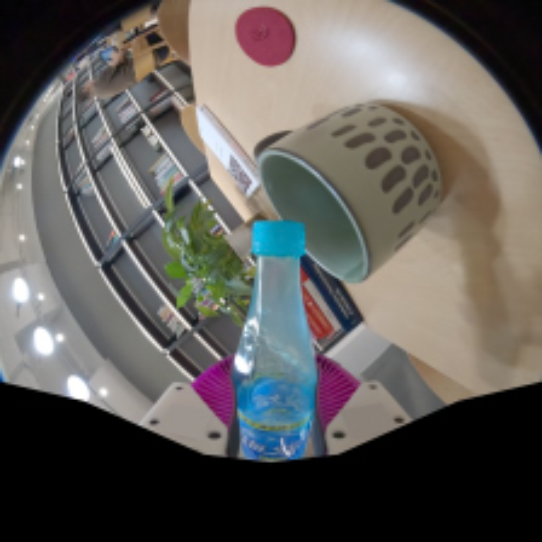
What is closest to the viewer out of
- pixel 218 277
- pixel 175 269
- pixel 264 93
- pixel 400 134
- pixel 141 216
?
pixel 400 134

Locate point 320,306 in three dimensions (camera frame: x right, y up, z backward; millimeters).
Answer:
(106, -78, -449)

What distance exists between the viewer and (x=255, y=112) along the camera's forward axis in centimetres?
23.8

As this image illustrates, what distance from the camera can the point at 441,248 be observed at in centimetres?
14.0

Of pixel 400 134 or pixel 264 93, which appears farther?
pixel 264 93

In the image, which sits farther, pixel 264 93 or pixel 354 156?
pixel 264 93

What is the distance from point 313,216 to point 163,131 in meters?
2.53

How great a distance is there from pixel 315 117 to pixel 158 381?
2858 millimetres

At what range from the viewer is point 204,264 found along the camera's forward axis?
519 millimetres

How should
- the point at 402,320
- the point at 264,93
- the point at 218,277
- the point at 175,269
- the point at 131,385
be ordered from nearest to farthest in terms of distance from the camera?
1. the point at 264,93
2. the point at 402,320
3. the point at 218,277
4. the point at 175,269
5. the point at 131,385

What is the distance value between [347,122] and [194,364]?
250.2 cm

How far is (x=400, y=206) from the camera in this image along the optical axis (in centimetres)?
8.6

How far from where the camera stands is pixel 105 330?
1.86 metres

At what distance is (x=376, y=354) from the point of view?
2.23 m

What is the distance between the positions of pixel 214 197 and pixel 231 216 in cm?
26.3

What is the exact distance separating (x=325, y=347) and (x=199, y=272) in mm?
1975

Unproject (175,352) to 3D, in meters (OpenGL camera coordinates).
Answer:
(-1.021, -0.865, -1.951)

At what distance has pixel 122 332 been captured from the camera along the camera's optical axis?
1.93 m

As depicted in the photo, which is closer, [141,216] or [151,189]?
[141,216]

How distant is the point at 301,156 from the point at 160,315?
2129 mm

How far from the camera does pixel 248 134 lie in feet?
1.02

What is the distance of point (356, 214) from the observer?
0.08m

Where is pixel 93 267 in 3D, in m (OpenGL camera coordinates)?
(-2.053, 0.032, -1.755)
